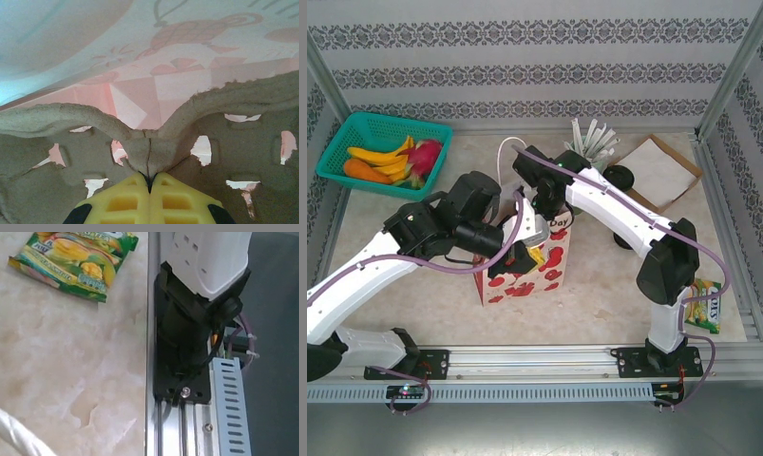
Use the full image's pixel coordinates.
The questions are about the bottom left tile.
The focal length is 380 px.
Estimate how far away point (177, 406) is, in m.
0.46
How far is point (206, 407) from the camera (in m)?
0.47
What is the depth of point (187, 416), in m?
0.46
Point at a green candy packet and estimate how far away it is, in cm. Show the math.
Position in the image: (74, 251)
Endpoints: (33, 233), (117, 271)
Apparent size = √((117 - 33)² + (271 - 233)²) = 92 px
Actual size ≈ 12.6 cm
Depth = focal length × actual size / apparent size = 380 × 12.6 / 92 = 52.0 cm
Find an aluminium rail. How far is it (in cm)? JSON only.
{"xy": [193, 455], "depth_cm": 43.4}
